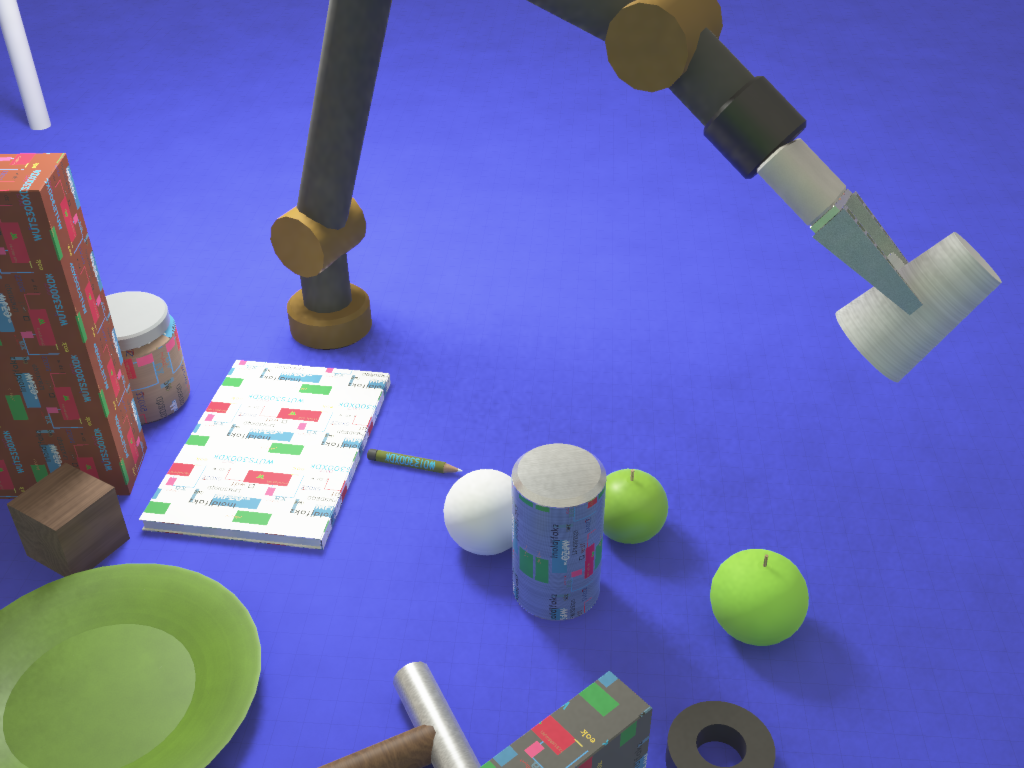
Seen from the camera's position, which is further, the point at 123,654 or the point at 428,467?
the point at 428,467

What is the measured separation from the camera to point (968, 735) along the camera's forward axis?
0.720 meters

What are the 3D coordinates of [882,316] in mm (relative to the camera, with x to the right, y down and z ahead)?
(261, -47, 761)

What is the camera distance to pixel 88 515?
825mm

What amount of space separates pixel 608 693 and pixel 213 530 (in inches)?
15.06

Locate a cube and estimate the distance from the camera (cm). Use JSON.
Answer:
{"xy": [69, 521], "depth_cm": 81.0}

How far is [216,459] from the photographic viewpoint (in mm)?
932

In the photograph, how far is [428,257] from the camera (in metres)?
1.227

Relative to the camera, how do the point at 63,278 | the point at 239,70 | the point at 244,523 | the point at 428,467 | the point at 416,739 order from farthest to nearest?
the point at 239,70 → the point at 428,467 → the point at 244,523 → the point at 63,278 → the point at 416,739

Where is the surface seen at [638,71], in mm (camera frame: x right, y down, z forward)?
(91, -225, 778)

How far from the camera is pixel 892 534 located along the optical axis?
870 millimetres

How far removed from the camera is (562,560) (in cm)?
75.8

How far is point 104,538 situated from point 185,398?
0.631ft

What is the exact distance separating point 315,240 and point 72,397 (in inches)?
10.47

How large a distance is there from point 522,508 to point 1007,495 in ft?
1.437

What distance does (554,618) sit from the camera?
0.795 m

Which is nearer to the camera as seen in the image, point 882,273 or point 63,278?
point 882,273

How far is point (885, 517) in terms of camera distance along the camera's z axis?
0.885 meters

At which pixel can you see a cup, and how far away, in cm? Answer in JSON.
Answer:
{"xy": [941, 295], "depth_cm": 74.4}
